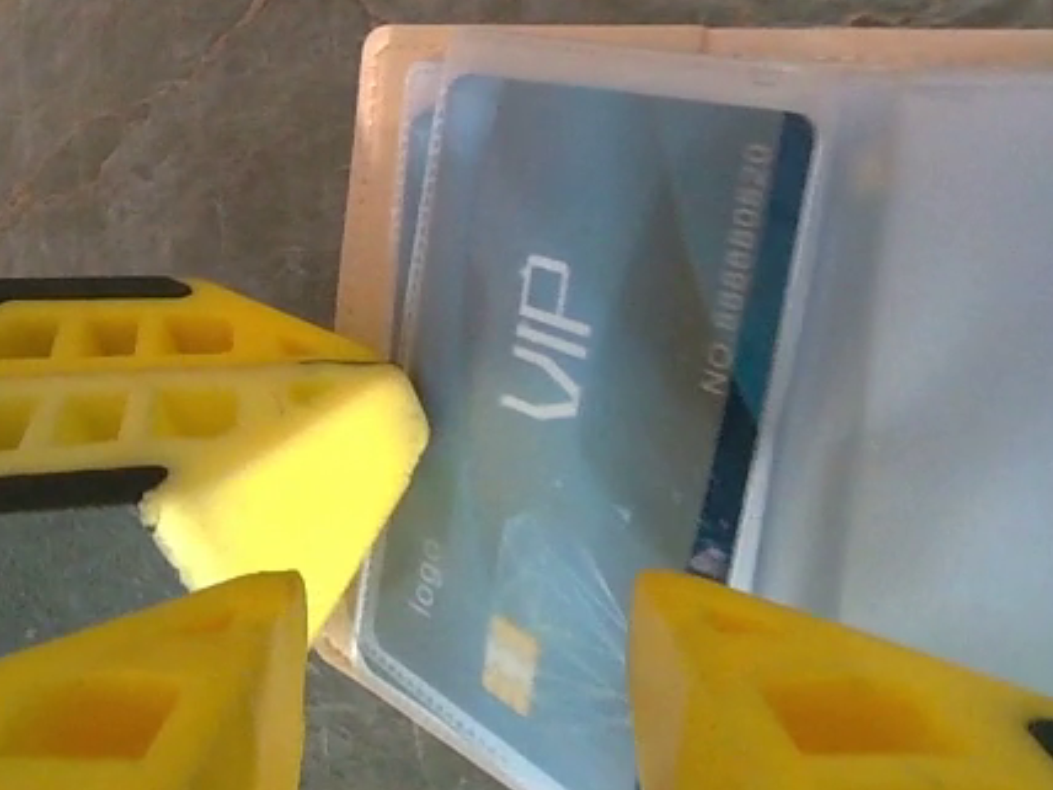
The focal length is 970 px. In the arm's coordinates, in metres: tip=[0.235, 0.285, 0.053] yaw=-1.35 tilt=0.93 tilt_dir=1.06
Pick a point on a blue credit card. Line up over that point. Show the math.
Blue credit card: at (596, 252)
Going straight down, the gripper lands at: (639, 572)
Error right in the picture ≈ -0.003 m
Error up in the picture ≈ 0.039 m
Picture right, in the arm's axes = (cos(yaw), sin(yaw)) = (cos(-1.35), sin(-1.35)) = (0.219, -0.976)
Picture up, in the arm's axes = (-sin(yaw), cos(yaw)) = (0.976, 0.219)
Move = error right × picture right + error up × picture up = -0.003 × (0.219, -0.976) + 0.039 × (0.976, 0.219) = (0.037, 0.011) m
Target = tip + move = (0.235, 0.285) + (0.037, 0.011) = (0.272, 0.296) m
Distance to move = √(0.037² + 0.011²) = 0.039 m
Lined up to begin with (within 0.02 m)? 0.039 ≥ 0.02, so no
